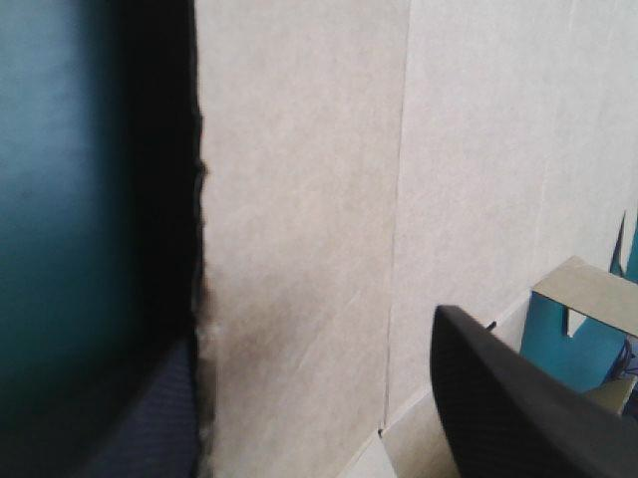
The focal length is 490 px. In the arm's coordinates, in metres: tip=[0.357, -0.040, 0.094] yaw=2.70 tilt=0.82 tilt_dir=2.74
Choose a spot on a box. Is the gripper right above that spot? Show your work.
Box: pixel (300, 199)
Where the gripper would land: (281, 324)
Gap right in the picture ≈ 0.009 m
Gap up in the picture ≈ 0.033 m
Picture right, in the arm's axes = (cos(yaw), sin(yaw)) = (cos(2.70), sin(2.70)) = (-0.904, 0.427)
Picture up, in the arm's axes = (-sin(yaw), cos(yaw)) = (-0.427, -0.904)
Move = gap right × picture right + gap up × picture up = 0.009 × (-0.904, 0.427) + 0.033 × (-0.427, -0.904) = (-0.022, -0.026) m
Target = tip + move = (0.357, -0.040) + (-0.022, -0.026) = (0.335, -0.066) m
Distance to move = √((-0.022)² + (-0.026)²) = 0.034 m
Lined up (within 0.02 m)? 0.034 ≥ 0.02, so no
